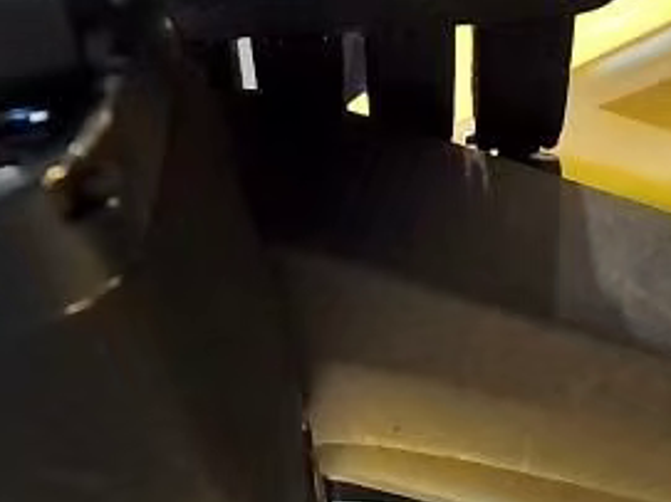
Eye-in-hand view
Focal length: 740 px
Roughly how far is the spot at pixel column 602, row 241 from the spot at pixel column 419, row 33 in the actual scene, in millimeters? The spot at pixel column 602, row 241 and the spot at pixel column 419, row 33 are 36 millimeters apart.
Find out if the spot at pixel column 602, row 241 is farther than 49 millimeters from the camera Yes.
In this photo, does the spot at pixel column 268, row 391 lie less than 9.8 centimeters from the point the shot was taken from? Yes.
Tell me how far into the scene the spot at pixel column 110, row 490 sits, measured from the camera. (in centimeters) The spot at pixel column 110, row 490 is at a depth of 7.0 centimeters.
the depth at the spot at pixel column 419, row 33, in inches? The camera is separated from the spot at pixel column 419, row 33 by 3.8 inches.
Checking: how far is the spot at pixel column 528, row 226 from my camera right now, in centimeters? From where the picture was taken, the spot at pixel column 528, row 226 is about 9.3 centimeters away.
